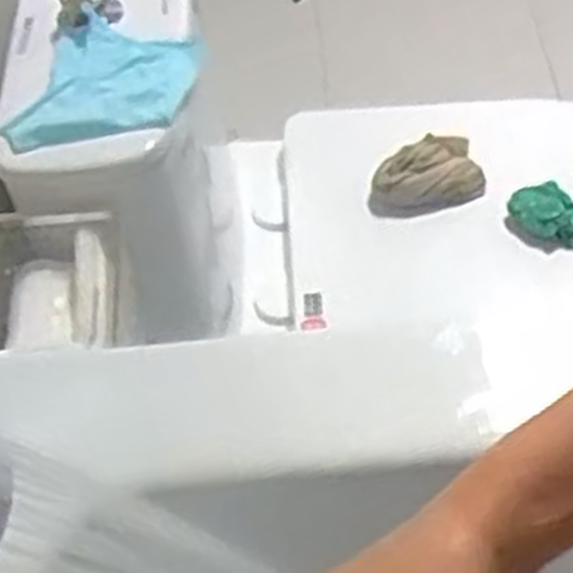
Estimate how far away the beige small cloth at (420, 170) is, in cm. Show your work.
Edges: (368, 204), (480, 167)
True size ~ 13.7 cm
Size in the image = sqrt((480 - 368)**2 + (204 - 167)**2) = 118 px
Focal length ~ 1100 px
Depth = focal length * true size / size in the image = 1100 * 13.7 / 118 = 127.7 cm
